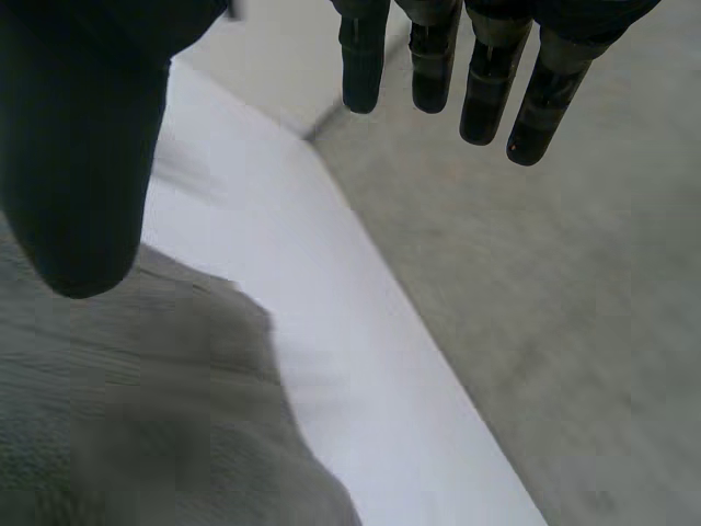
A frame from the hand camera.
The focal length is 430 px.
| pixel x=693, y=340 distance to camera | 0.49 metres. |
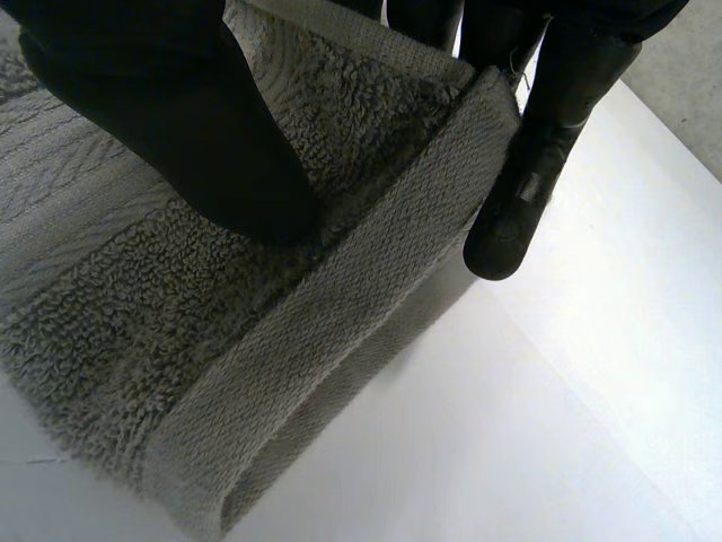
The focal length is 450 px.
| pixel x=593, y=343 distance to camera | 0.23 metres. |
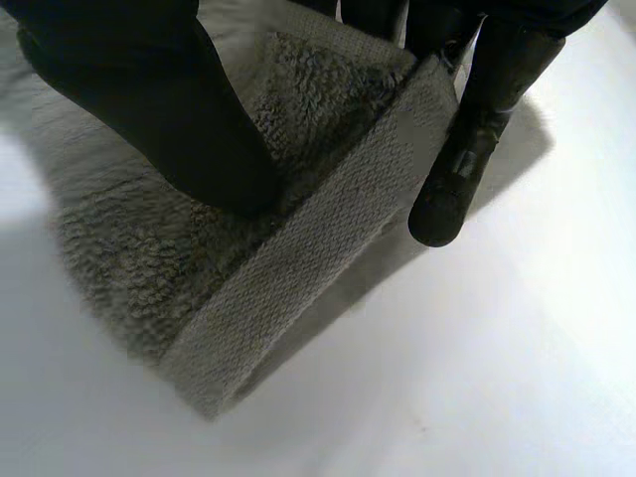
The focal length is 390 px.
| pixel x=549, y=315 distance to camera | 0.20 metres. |
